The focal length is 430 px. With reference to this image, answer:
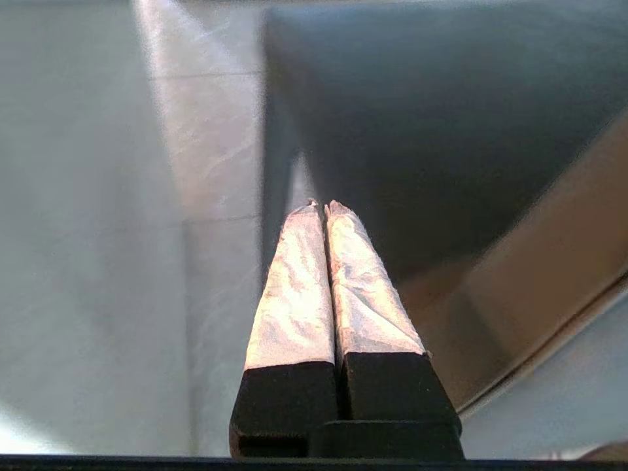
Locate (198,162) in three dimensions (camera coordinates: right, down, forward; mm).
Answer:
(-304, -192, 1102)

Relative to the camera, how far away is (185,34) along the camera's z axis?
1488 millimetres

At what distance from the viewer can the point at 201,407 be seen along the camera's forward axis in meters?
0.724

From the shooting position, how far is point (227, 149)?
1.143 m

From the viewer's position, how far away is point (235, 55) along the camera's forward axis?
1.438m

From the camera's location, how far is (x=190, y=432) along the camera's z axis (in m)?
0.696

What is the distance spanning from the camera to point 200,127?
1.188 metres

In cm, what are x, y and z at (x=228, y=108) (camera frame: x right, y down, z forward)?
(-25.6, -38.0, 125.7)

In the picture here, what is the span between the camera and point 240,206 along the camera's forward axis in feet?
3.360

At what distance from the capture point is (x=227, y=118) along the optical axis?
1.226m

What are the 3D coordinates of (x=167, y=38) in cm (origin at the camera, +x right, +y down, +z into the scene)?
(-51.5, -69.1, 145.6)

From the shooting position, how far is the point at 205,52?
143.1cm
